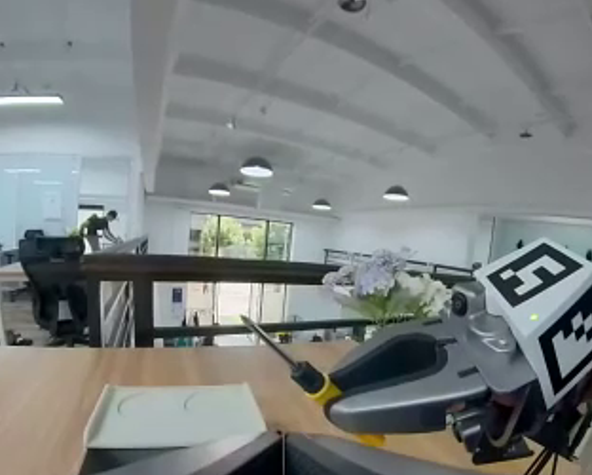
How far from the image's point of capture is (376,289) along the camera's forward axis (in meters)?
0.540

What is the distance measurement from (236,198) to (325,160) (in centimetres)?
219.4

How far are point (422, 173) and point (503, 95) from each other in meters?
2.718

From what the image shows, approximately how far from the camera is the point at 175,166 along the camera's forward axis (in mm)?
6155

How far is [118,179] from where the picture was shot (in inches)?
185.23

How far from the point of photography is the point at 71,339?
1783 millimetres

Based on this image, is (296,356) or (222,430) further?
(296,356)

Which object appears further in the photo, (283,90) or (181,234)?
(181,234)

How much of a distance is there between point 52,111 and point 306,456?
18.927ft

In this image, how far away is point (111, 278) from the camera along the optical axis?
741mm

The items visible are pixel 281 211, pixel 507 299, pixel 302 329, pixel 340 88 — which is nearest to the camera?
pixel 507 299

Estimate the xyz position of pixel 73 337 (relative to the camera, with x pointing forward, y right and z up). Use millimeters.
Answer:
(1779, -1736, -704)

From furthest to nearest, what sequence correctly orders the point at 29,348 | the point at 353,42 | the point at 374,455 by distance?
the point at 353,42, the point at 29,348, the point at 374,455

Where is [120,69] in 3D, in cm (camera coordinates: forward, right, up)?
(373.4, -253.9, 262.1)

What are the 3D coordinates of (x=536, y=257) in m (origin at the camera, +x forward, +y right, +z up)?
(0.170, 0.168, -0.007)

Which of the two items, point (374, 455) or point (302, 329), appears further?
point (302, 329)

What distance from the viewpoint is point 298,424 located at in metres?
0.465

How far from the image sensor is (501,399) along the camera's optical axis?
0.130 metres

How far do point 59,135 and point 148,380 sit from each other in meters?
5.376

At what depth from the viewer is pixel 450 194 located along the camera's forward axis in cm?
600.3

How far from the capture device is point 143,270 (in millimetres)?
773

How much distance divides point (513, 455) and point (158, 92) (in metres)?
2.710

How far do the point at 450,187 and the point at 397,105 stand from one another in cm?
235.5
